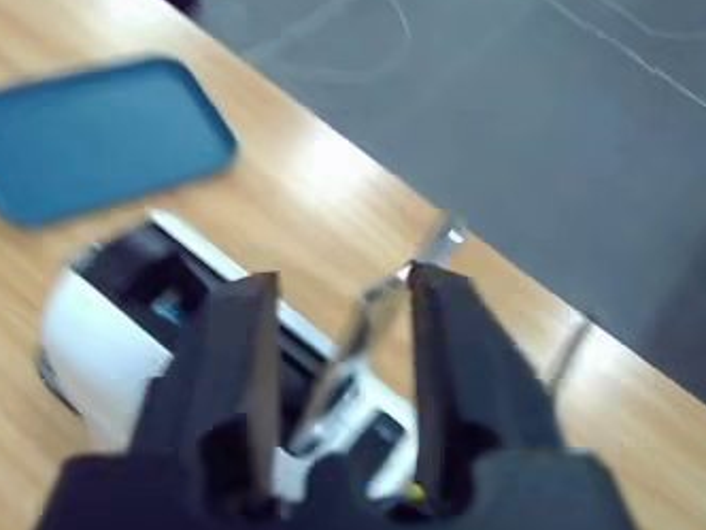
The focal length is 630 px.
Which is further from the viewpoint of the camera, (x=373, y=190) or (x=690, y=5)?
(x=690, y=5)

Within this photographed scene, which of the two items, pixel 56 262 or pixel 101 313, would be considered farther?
pixel 56 262

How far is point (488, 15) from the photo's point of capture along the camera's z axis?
2.28 m

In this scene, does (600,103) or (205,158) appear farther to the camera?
(600,103)

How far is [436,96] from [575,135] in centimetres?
45.8

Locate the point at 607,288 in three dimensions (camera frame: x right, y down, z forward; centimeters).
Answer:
(67.8, 6.4, 171.0)

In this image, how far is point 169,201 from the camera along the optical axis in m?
0.61

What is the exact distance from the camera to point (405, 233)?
663 millimetres

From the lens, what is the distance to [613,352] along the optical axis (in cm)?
64.1

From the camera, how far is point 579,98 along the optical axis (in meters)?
2.15

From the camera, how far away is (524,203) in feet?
5.95

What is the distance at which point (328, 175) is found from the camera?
2.230 ft

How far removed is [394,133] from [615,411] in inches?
52.94

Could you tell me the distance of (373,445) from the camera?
292 mm

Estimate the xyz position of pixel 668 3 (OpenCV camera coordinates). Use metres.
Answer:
(1.268, -1.049, 2.650)

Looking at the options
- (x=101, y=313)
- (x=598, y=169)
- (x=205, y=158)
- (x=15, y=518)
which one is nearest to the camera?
(x=101, y=313)

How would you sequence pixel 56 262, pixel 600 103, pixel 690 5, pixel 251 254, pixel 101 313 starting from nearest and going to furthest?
pixel 101 313
pixel 56 262
pixel 251 254
pixel 600 103
pixel 690 5

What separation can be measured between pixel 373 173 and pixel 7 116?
1.217 ft

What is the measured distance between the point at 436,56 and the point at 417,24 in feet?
0.51

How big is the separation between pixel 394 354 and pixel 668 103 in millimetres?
2086

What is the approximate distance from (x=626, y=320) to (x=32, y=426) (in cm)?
153.0

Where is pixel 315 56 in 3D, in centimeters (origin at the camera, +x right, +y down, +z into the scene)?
(-11.2, -62.1, 193.2)

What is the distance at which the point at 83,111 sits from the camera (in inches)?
25.34
